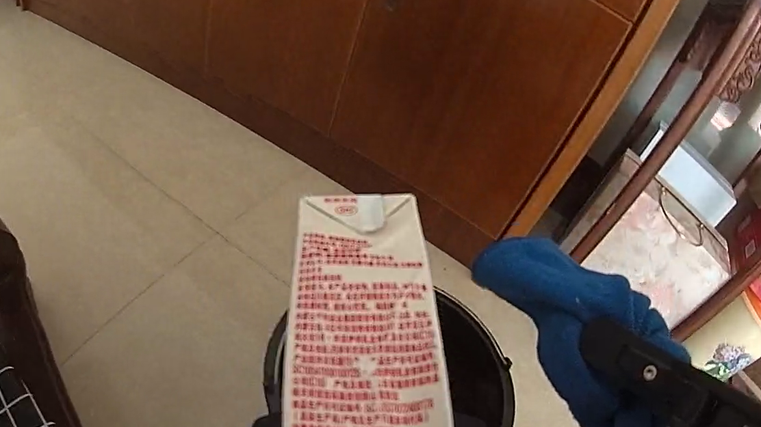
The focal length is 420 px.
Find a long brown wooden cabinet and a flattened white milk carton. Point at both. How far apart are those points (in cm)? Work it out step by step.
Long brown wooden cabinet: pixel (413, 16), depth ~ 56.0 cm
Flattened white milk carton: pixel (368, 378), depth ~ 7.9 cm
Offset in the image plane ~ 43.2 cm
Depth offset = 56.0 - 7.9 = 48.1 cm
Straight-line distance = sqrt(offset in the image plane**2 + depth offset**2) = sqrt(43.2**2 + 48.1**2) = 64.7 cm
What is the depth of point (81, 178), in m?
0.713
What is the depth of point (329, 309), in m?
0.089
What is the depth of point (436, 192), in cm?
75.5
